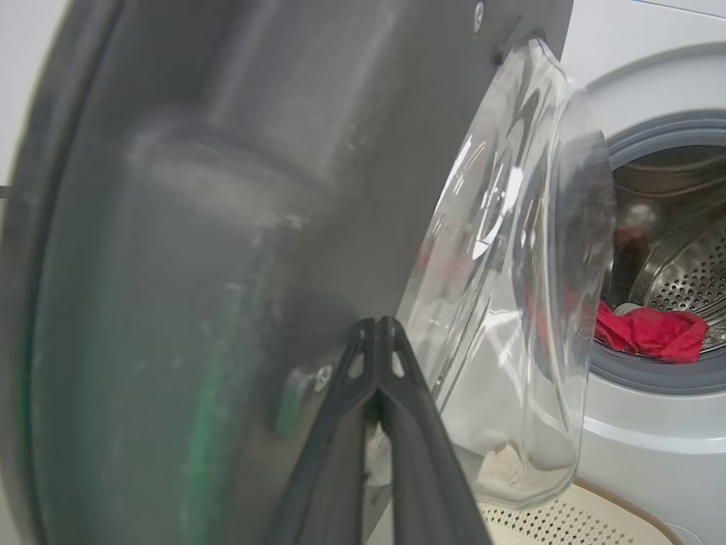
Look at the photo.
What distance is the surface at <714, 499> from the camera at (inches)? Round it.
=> 16 inches
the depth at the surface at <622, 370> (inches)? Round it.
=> 18 inches
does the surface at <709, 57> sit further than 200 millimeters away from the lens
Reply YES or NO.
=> YES
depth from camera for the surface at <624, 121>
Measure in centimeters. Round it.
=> 40 centimeters
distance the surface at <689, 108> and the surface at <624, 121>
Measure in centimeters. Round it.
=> 6 centimeters
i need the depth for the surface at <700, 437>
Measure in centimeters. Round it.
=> 42 centimeters
